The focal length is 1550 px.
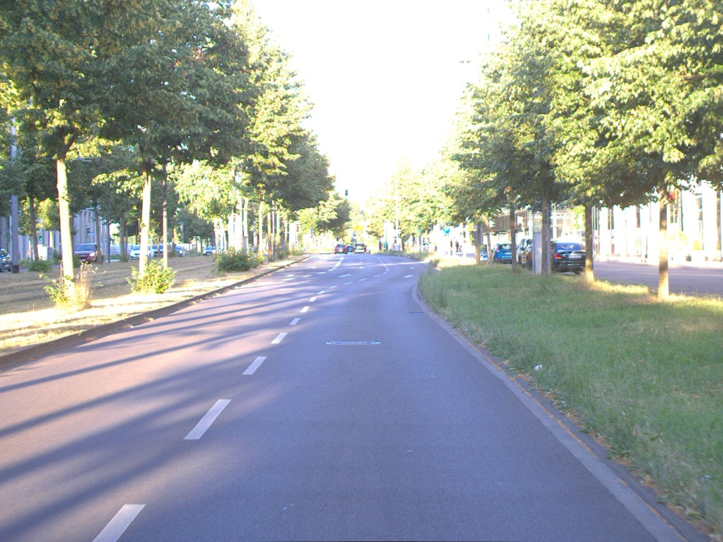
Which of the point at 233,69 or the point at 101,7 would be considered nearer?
the point at 101,7

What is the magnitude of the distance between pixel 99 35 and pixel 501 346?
730 centimetres

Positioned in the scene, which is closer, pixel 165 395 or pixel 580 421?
pixel 580 421

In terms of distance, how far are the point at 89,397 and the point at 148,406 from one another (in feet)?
3.63

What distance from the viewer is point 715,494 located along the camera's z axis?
29.7 feet

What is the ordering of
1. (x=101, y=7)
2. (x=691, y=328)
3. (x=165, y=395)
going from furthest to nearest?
(x=691, y=328)
(x=101, y=7)
(x=165, y=395)

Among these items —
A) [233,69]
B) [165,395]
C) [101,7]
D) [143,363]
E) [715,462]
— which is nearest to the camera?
[715,462]

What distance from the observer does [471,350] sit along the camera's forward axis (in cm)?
2348

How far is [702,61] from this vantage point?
21898 mm

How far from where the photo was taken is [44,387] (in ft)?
56.4

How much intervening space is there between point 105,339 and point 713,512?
17.8m

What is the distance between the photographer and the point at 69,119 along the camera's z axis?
29087 millimetres

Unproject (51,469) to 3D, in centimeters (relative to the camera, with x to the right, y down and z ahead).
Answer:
(-218, 139, 1092)

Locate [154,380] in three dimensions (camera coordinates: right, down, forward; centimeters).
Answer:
(-243, 127, 1820)

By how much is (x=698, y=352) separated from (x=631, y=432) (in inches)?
334

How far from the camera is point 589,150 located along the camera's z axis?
3091 cm

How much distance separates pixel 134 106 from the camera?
99.6ft

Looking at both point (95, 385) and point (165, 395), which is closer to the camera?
point (165, 395)

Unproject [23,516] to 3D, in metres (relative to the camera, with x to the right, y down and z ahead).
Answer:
(-1.96, 1.42, 9.01)

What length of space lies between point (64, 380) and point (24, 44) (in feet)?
18.5

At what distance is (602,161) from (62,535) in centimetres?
2578

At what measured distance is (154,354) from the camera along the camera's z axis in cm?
2274

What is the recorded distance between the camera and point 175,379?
60.0ft
